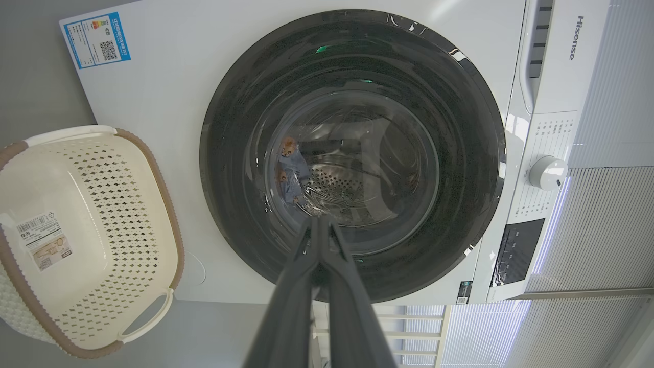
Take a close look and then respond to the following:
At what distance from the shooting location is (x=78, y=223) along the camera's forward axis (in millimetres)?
395

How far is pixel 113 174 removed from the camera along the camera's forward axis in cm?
39.8

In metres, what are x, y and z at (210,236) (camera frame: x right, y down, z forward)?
(-0.222, 0.115, 0.478)

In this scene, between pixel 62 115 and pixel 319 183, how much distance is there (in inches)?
17.08

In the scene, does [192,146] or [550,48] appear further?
[192,146]

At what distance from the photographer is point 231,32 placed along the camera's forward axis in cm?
32.9

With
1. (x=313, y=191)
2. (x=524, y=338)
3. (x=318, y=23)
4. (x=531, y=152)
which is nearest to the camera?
(x=318, y=23)

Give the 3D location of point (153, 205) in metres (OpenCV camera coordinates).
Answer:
(-0.296, 0.049, 0.422)

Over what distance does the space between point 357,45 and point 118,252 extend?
52.3 centimetres

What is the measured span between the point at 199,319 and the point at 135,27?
0.71m

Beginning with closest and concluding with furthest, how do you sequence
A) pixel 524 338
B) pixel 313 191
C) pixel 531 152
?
pixel 531 152 → pixel 313 191 → pixel 524 338

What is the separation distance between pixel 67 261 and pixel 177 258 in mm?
158

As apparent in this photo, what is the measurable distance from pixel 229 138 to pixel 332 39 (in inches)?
7.65

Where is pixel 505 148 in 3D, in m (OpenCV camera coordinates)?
(0.236, -0.037, 0.323)

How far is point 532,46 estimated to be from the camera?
29.6 centimetres

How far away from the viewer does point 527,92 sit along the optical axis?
316 mm

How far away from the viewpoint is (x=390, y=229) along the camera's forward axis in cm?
43.5

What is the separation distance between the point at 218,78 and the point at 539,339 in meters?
2.04

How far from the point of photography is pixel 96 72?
1.233ft

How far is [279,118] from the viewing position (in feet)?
1.22

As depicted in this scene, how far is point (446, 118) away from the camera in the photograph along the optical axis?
1.099ft

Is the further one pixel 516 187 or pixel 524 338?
pixel 524 338

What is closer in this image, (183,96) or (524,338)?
(183,96)
